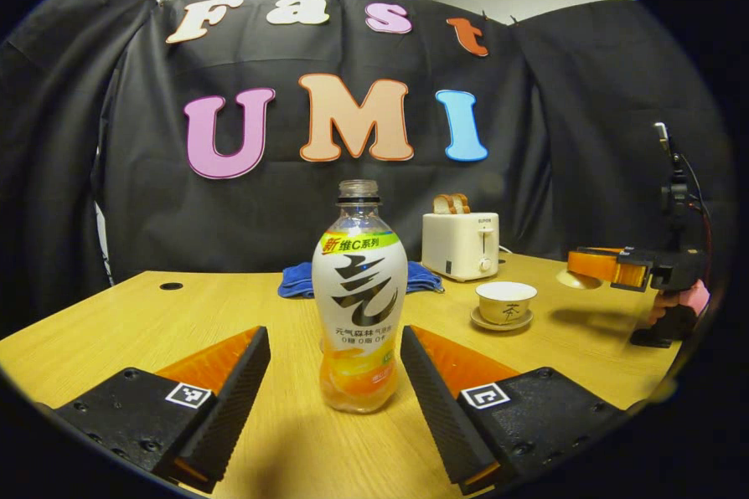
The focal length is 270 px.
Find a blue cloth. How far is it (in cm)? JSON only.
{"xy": [294, 286], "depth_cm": 51.3}
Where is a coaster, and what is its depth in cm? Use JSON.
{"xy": [477, 316], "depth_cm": 31.5}
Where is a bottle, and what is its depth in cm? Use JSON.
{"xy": [358, 259], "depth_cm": 15.6}
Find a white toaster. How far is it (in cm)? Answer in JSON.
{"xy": [458, 234], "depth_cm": 55.9}
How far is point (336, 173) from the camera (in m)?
0.807
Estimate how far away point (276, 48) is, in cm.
76.0
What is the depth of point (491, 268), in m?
0.537
